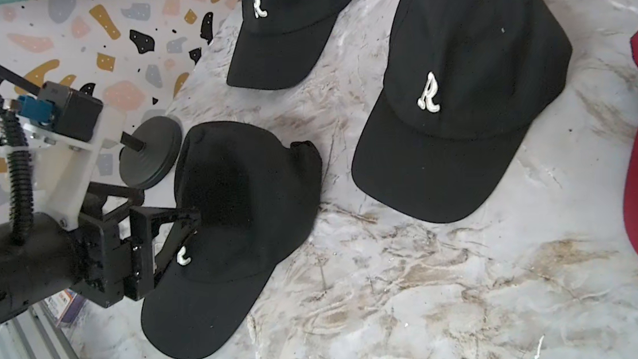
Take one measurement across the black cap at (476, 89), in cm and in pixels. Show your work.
True size ≈ 16.2 cm
Opposite edges: (387, 64), (542, 109)
Size in the image = sqrt((542 - 387)^2 + (109 - 64)^2) = 161 px
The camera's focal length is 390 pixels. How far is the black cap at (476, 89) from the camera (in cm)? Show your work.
Depth = focal length * true size / size in the image = 390 * 16.2 / 161 = 39.2 cm
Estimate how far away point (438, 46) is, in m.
0.383
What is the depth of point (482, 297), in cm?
33.6
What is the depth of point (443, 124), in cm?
37.5
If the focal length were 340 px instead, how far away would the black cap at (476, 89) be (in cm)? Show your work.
Depth = focal length * true size / size in the image = 340 * 16.2 / 161 = 34.2 cm
